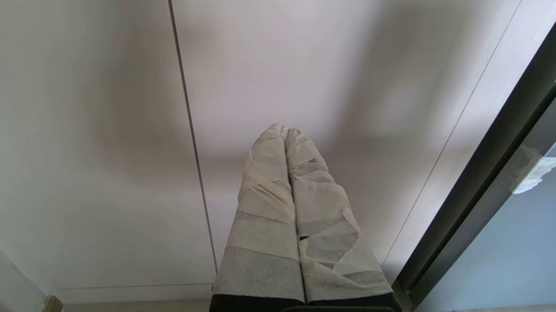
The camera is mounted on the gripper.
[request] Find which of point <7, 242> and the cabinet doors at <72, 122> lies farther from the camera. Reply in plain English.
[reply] In this photo, of point <7, 242> and the cabinet doors at <72, 122>, the more distant one is point <7, 242>.
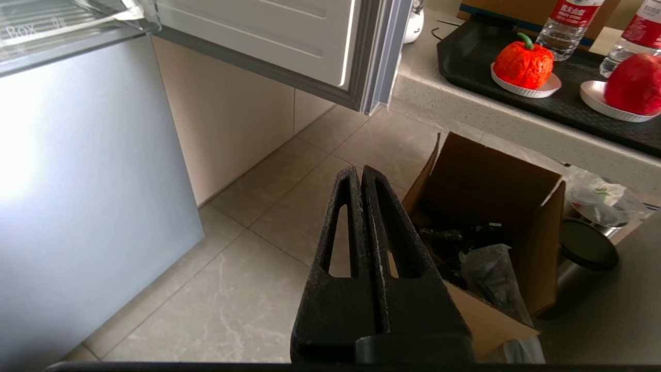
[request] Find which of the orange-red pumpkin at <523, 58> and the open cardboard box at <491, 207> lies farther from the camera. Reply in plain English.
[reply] In this photo, of the orange-red pumpkin at <523, 58> and the open cardboard box at <491, 207>, the more distant one is the open cardboard box.
